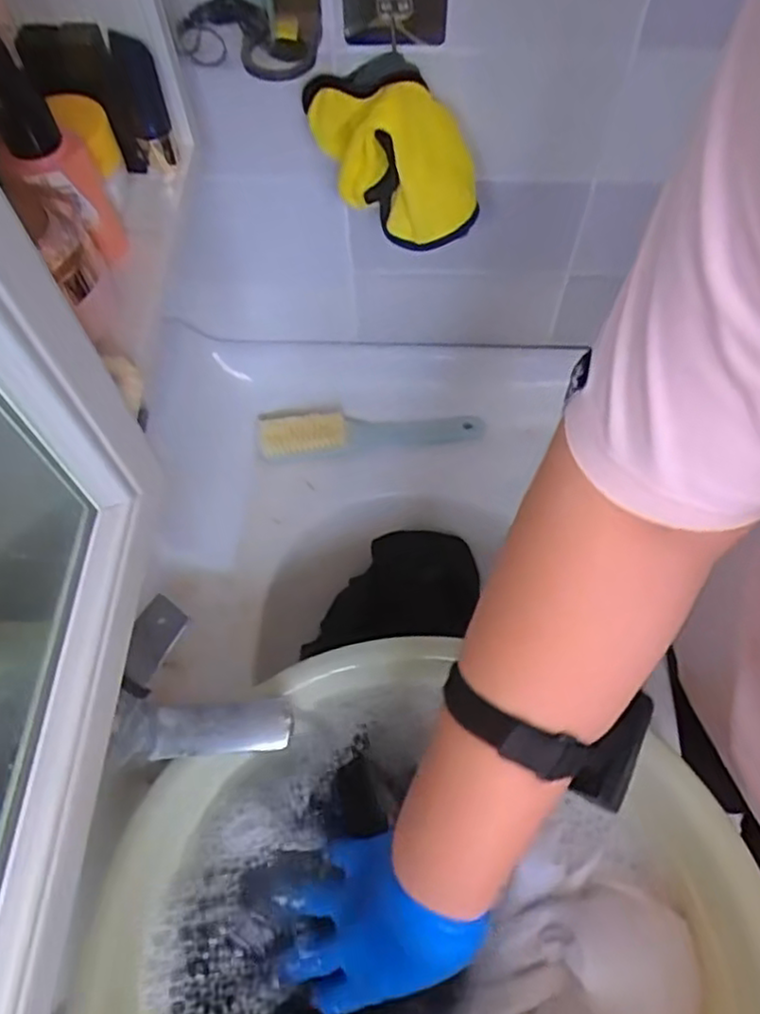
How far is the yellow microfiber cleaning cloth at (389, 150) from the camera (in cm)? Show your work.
Opposite edges: (359, 66), (441, 246)
True size parallel to the image plane ≈ 15.2 cm
Apparent size = √((441 − 359)² + (246 − 66)²) = 198 px
Focal length ≈ 720 px
Distance = focal length × true size / apparent size = 720 × 15.2 / 198 = 55.3 cm
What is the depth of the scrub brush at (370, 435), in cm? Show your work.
Opposite edges: (258, 438), (479, 418)
True size parallel to the image plane ≈ 24.3 cm
Apparent size = √((479 − 258)² + (438 − 418)²) = 222 px
Distance = focal length × true size / apparent size = 720 × 24.3 / 222 = 78.8 cm
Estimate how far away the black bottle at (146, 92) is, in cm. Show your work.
Opposite edges: (124, 33), (166, 172)
True size parallel to the image plane ≈ 8.9 cm
Apparent size = √((166 − 124)² + (172 − 33)²) = 145 px
Distance = focal length × true size / apparent size = 720 × 8.9 / 145 = 44.2 cm
